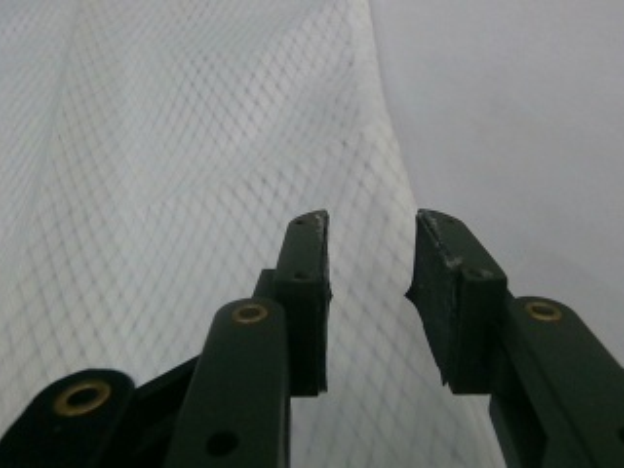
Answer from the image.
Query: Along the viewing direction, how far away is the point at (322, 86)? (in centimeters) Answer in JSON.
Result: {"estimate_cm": 19}
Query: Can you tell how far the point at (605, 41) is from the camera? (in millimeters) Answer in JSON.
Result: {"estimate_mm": 168}
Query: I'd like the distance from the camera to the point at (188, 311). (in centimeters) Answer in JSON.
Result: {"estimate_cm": 16}
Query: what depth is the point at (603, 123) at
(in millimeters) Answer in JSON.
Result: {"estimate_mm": 152}
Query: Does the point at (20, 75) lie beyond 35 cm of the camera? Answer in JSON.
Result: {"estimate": false}
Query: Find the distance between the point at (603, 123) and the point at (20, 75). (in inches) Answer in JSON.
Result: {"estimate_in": 11}
